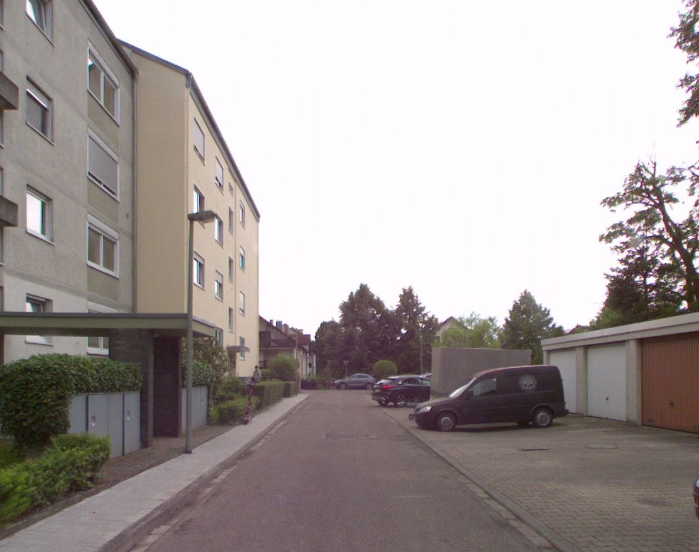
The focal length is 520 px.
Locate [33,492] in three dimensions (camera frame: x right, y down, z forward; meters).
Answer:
(-3.09, 2.06, 4.63)

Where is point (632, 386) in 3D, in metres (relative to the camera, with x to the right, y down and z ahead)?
(7.52, 2.93, 13.89)

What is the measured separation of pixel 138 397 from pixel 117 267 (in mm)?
10759

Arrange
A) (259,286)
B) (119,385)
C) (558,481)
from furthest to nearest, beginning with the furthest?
(259,286) > (119,385) > (558,481)

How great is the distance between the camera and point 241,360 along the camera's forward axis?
1229 inches

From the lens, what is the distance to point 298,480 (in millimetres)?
6898

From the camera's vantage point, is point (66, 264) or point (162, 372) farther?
point (66, 264)

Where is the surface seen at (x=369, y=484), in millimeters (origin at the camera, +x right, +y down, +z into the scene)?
(258, 2777, 6673)

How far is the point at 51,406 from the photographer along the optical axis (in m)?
6.56

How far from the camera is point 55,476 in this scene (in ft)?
16.7

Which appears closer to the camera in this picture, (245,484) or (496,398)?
(245,484)

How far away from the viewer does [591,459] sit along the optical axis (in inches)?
333

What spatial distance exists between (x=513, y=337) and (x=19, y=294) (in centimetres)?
4964

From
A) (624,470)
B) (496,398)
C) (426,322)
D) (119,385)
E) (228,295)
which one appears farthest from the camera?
(426,322)

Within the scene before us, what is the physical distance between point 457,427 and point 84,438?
1155cm

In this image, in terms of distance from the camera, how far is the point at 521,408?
14201 mm

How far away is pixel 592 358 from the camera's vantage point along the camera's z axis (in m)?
16.5

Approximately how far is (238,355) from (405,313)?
29.1 meters

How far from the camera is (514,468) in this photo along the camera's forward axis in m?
7.74

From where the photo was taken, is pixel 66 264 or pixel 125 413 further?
pixel 66 264

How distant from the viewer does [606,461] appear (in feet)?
26.9

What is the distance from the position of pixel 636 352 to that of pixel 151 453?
12250 millimetres

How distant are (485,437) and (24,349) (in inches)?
459
